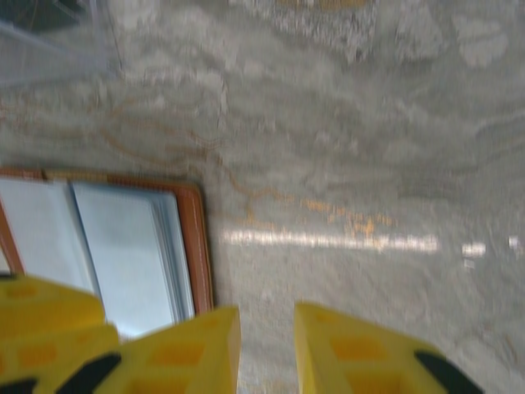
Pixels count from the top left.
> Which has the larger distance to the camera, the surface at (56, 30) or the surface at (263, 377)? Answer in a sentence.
The surface at (263, 377) is further.
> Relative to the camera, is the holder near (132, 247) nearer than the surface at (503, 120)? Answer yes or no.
No
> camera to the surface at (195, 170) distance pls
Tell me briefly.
Maybe 148 millimetres.
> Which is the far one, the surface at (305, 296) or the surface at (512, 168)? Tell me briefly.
Farther: the surface at (305, 296)
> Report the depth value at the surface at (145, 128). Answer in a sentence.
It's about 150 millimetres away.
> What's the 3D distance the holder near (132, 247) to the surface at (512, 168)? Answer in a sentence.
I get 163 millimetres.
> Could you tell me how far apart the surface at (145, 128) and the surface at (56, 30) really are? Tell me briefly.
About 56 millimetres, straight-line.
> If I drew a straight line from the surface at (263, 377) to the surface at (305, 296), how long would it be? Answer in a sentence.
It's about 70 millimetres.
